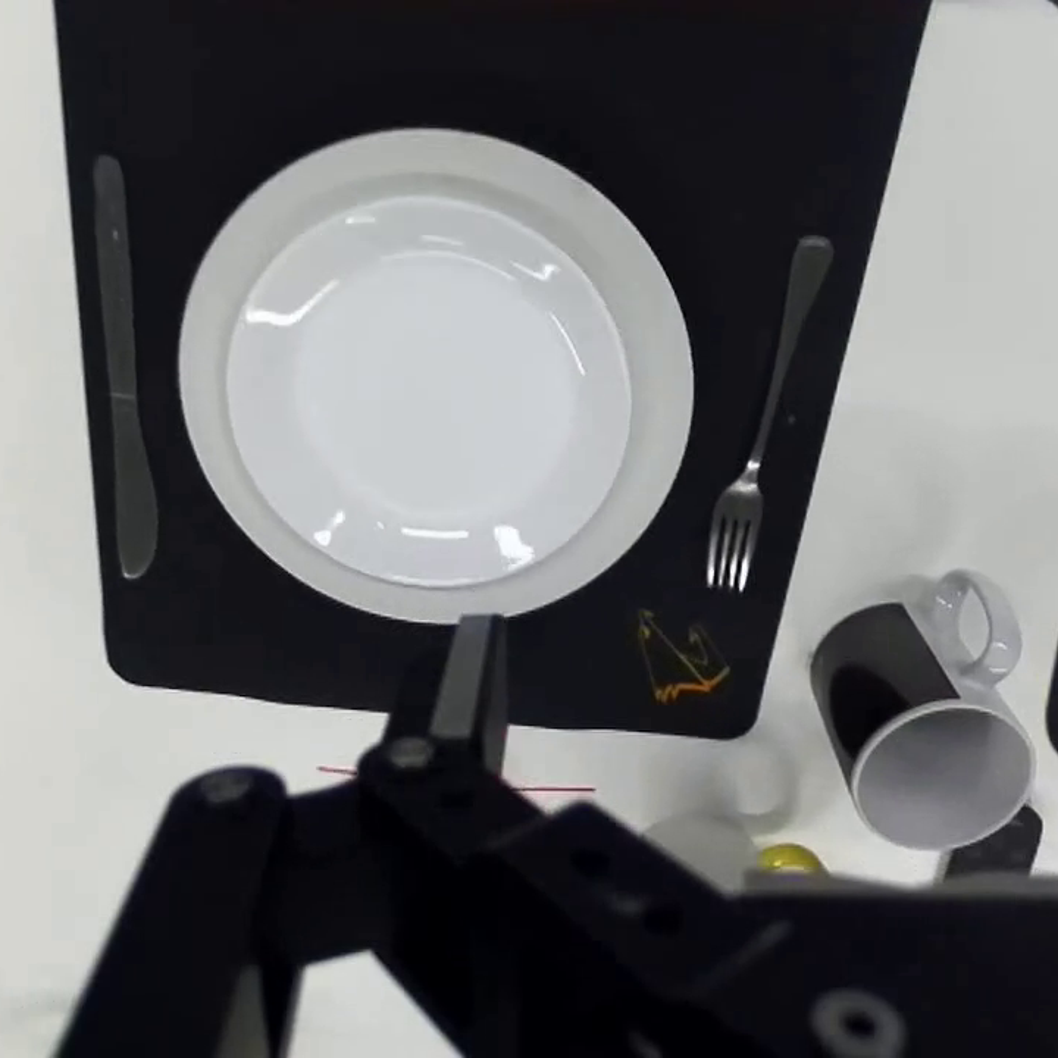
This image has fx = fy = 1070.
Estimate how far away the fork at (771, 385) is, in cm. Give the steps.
True size: about 18.9 cm
Opposite edges: (719, 588), (811, 236)
Size in pixels = sqrt((811 - 719)^2 + (588 - 236)^2) = 364 px
Distance = focal length * true size / size in pixels = 1070 * 18.9 / 364 = 55.6 cm
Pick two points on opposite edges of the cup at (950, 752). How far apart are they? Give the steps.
True size: about 13.3 cm
Opposite edges: (893, 603), (982, 836)
Size in pixels = sqrt((982 - 893)^2 + (836 - 603)^2) = 249 px
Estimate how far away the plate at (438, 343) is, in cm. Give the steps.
True size: about 23.6 cm
Opposite edges: (184, 409), (686, 339)
Size in pixels = sqrt((686 - 184)^2 + (409 - 339)^2) = 507 px
Distance = focal length * true size / size in pixels = 1070 * 23.6 / 507 = 49.8 cm
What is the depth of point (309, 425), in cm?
51.5
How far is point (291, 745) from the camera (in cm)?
61.3
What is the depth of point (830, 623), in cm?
59.7
